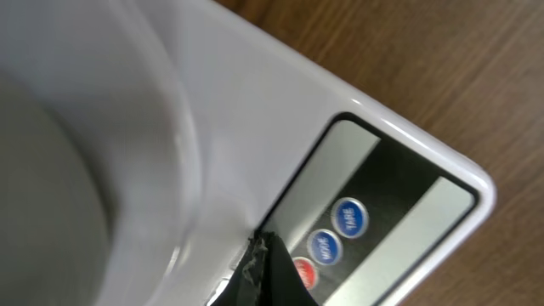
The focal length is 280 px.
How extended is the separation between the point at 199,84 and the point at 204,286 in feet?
0.242

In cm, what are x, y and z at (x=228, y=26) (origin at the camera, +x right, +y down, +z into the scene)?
(-1.2, -3.5, 7.6)

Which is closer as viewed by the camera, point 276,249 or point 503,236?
point 276,249

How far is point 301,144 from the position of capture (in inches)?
3.24

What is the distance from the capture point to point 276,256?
0.254 ft

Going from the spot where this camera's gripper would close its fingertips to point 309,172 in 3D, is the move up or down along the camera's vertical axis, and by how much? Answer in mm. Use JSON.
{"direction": "up", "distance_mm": 28}

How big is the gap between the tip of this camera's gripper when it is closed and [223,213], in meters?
0.021

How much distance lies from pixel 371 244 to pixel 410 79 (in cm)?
5.8

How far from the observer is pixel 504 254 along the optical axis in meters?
0.105

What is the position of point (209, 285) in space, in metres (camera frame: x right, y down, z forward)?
(-0.024, 0.049, 0.103)

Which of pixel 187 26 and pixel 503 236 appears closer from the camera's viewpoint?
pixel 187 26

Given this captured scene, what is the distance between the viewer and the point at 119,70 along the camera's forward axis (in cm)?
7.3

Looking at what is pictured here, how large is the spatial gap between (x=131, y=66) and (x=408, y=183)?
86 mm

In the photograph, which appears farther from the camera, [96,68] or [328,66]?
[328,66]

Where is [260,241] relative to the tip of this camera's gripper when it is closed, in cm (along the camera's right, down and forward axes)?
(-0.3, -0.5, -0.6)

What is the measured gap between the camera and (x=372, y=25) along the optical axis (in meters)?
0.090

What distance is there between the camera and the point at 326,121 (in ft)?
0.261

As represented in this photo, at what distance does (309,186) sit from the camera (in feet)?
0.285

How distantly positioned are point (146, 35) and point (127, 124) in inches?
0.97

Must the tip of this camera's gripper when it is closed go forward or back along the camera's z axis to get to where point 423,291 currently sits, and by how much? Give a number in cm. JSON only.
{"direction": "forward", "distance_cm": 2.0}

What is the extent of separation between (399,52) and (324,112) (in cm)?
3.7

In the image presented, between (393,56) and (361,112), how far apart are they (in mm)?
30

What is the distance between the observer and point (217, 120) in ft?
0.271

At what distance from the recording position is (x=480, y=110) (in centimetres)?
9.3

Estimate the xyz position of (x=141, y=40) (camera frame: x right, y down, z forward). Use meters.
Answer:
(-0.034, -0.030, 0.072)
